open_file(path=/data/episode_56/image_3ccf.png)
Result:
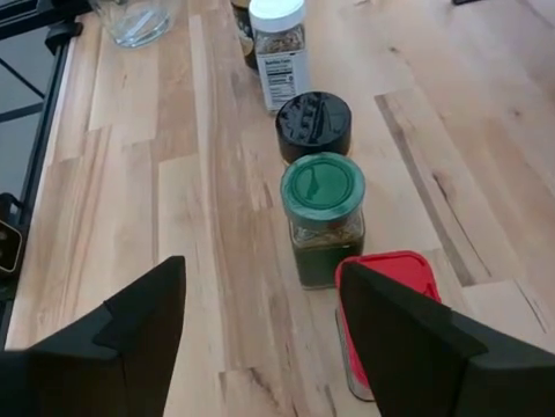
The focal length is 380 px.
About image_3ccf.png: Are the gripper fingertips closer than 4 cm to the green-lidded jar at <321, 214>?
No.

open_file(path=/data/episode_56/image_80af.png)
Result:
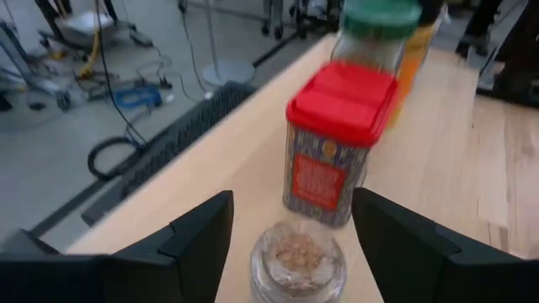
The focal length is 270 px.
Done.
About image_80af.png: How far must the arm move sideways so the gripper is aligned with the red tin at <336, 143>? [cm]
Right 2.2 cm.

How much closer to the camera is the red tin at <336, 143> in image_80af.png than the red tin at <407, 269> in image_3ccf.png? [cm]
5.5 cm.

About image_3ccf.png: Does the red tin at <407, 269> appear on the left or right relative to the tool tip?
Right.

